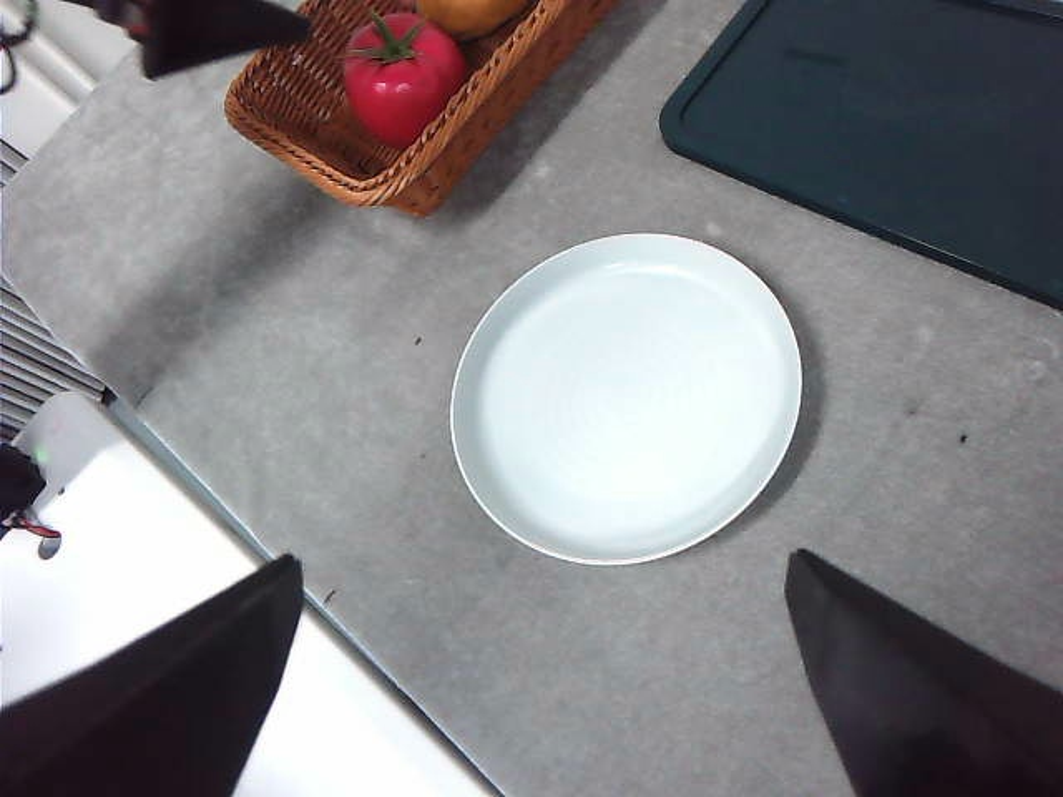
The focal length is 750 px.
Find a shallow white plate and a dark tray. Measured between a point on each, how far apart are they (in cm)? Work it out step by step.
Shallow white plate: pixel (625, 402), depth ≈ 39.7 cm
Dark tray: pixel (902, 117), depth ≈ 40.6 cm
Difference across the image ≈ 21.5 cm
Depth difference = 40.6 − 39.7 = 0.9 cm
Total distance = √(difference across the image² + depth difference²) = √(21.5² + 0.9²) = 21.5 cm
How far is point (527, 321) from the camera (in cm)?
43.5
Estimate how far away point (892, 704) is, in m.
0.091
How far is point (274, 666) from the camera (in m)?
0.111
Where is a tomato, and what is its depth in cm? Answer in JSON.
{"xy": [404, 67], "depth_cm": 46.2}
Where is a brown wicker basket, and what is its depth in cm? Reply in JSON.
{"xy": [286, 100], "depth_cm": 54.0}
